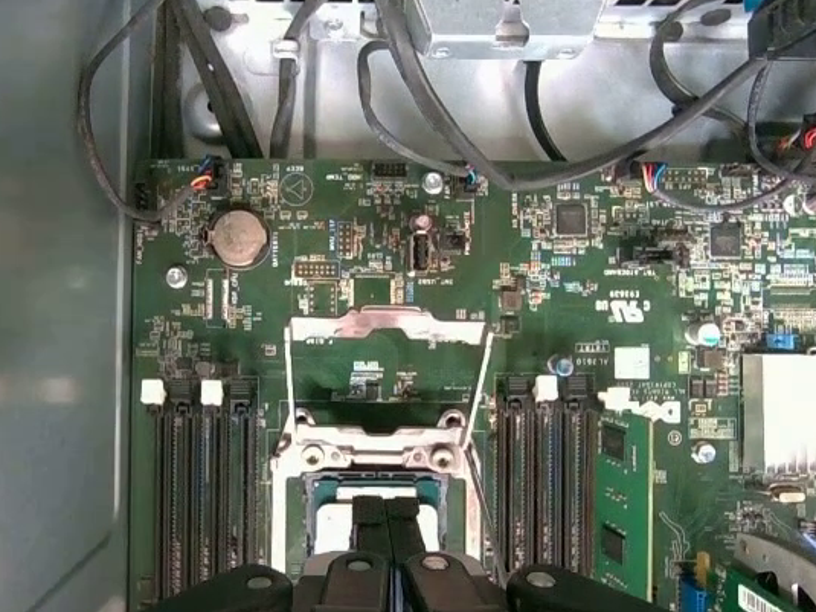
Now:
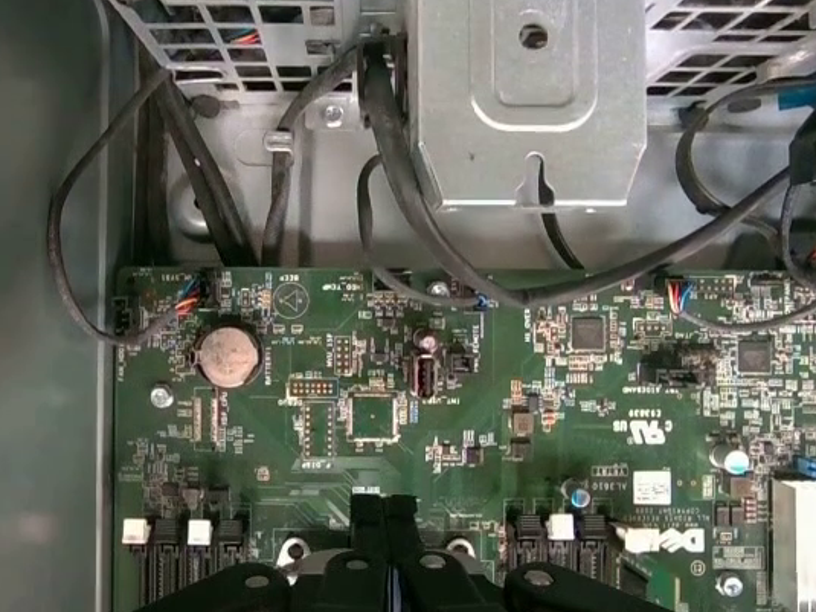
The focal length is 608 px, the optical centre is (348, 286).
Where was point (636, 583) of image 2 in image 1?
[615, 437]
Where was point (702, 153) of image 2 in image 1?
[677, 60]
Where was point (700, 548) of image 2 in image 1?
[677, 419]
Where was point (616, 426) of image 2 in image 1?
[598, 305]
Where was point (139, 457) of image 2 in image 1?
[155, 333]
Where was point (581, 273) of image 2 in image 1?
[565, 163]
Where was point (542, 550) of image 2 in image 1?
[529, 410]
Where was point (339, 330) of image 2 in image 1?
[341, 216]
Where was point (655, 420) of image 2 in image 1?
[634, 300]
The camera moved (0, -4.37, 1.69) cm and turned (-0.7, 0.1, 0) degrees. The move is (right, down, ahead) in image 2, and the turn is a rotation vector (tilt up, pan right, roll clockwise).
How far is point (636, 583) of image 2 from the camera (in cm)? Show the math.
Same point in image 1: (615, 437)
Lens distortion: small
Without the rotation = (615, 437) rotated by (0.7, -0.1, 0) degrees = (613, 429)
Shift in y = 429 − 583 = -154 px
Pixels from centre = 429 − 286 = 143 px
Depth = (focal length × move down − pixels from centre × move ahead) / shift = (608 × (-4.37) − 143 × 1.69) / (-154) = (-2656.96 − 241.67) / (-154) = -2898.63 / (-154) = 18.8 cm
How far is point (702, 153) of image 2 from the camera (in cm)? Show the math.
Same point in image 1: (677, 60)
Lens distortion: small
Without the rotation = (677, 60) rotated by (0.7, -0.1, 0) degrees = (677, 52)
Shift in y = 52 − 153 = -101 px
Pixels from centre = 52 − 286 = -234 px
Depth = (focal length × move down − pixels from centre × move ahead) / shift = (608 × (-4.37) − (-234) × 1.69) / (-101) = (-2656.96 − (-395.46)) / (-101) = -2261.5 / (-101) = 22.4 cm
